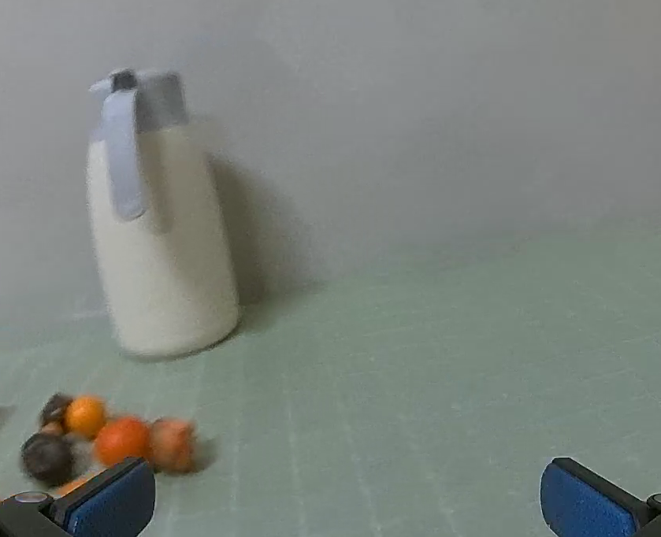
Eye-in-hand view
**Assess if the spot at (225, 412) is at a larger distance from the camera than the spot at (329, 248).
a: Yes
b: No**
b

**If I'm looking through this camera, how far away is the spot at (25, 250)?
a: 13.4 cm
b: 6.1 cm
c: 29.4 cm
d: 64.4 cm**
d

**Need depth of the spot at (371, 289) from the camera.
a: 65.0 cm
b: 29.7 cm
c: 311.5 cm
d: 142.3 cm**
a

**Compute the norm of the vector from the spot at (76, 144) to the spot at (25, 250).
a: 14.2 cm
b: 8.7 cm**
a

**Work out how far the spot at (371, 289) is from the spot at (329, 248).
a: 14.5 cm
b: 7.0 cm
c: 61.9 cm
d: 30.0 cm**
b

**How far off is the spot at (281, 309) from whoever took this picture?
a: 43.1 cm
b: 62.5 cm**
b

